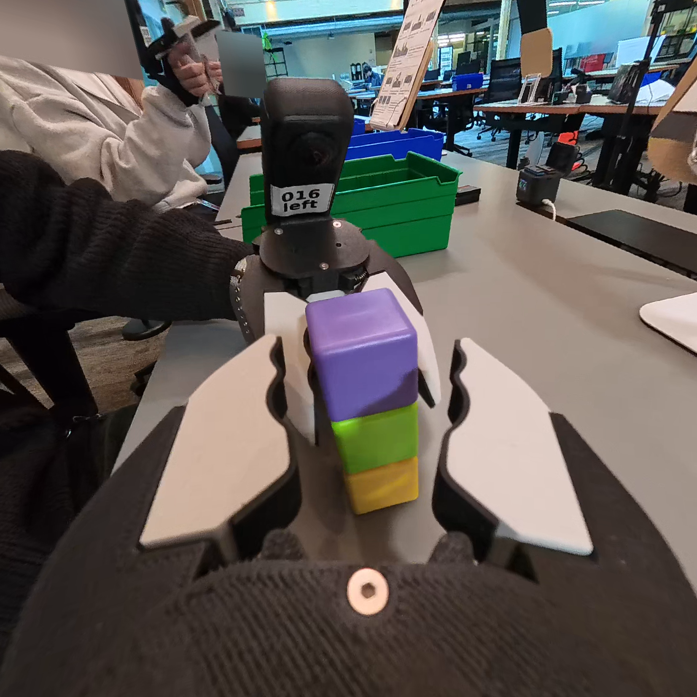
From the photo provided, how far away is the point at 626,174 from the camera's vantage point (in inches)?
76.02

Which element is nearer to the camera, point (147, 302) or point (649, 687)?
point (649, 687)

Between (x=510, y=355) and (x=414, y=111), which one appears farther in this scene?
(x=414, y=111)

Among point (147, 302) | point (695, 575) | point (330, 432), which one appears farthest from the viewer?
point (147, 302)

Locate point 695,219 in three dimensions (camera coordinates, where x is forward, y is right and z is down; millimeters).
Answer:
(469, 513, -188)

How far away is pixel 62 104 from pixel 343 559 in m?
0.897

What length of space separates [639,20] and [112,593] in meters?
7.778

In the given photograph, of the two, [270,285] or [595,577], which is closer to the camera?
[595,577]

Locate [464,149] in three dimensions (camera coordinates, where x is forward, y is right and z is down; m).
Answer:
(4.432, 1.548, -2.600)

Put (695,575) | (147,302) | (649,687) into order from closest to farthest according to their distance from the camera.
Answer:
(649,687) → (695,575) → (147,302)

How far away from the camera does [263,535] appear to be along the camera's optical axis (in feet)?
0.229

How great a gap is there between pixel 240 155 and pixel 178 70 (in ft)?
3.891

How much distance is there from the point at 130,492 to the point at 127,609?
2.3 cm

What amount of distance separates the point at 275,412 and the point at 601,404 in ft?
0.839

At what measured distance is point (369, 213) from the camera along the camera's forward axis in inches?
17.31

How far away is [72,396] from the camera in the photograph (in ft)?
1.547

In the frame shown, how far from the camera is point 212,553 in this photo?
0.202 ft

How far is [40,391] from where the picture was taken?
5.137ft

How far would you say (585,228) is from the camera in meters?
0.500

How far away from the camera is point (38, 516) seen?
0.817ft

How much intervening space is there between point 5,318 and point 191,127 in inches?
21.13

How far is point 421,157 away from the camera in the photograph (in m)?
0.551

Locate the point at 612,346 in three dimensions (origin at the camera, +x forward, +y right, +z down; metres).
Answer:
(0.287, 0.236, -0.001)
